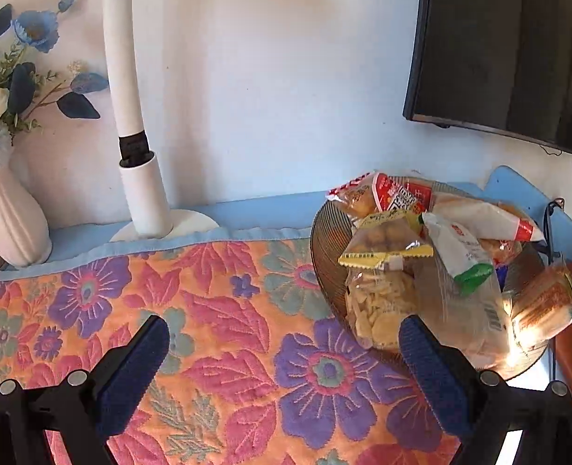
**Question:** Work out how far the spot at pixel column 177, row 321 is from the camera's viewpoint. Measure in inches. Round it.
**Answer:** approximately 10in

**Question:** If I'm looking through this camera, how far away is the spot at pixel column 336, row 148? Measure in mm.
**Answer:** approximately 402mm

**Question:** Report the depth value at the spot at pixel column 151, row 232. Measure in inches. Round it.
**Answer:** approximately 12in

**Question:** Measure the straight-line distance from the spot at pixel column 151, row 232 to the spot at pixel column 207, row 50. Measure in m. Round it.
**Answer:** approximately 0.22m

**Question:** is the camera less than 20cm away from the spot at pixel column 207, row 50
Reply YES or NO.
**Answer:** NO

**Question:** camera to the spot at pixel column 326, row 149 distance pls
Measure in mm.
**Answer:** approximately 400mm

